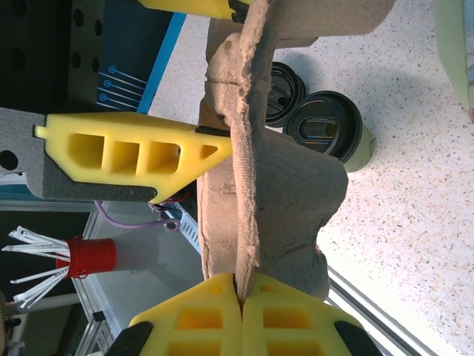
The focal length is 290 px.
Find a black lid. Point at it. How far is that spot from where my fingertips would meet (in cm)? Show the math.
Where the fingertips would meet: pixel (242, 288), depth ≈ 9.3 cm
Black lid: pixel (324, 122), depth ≈ 29.7 cm
Forward = object depth − fingertip depth = 29.7 − 9.3 = 20.4 cm
Right of the fingertips ≈ 8.8 cm
Down from the fingertips ≈ -9.4 cm
Straight-line distance = √(forward² + right² + down²) = √(20.4² + 8.8² + (-9.4)²) = 24.1 cm
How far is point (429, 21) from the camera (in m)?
0.350
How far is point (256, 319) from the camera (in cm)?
6.4
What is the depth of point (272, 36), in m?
0.073
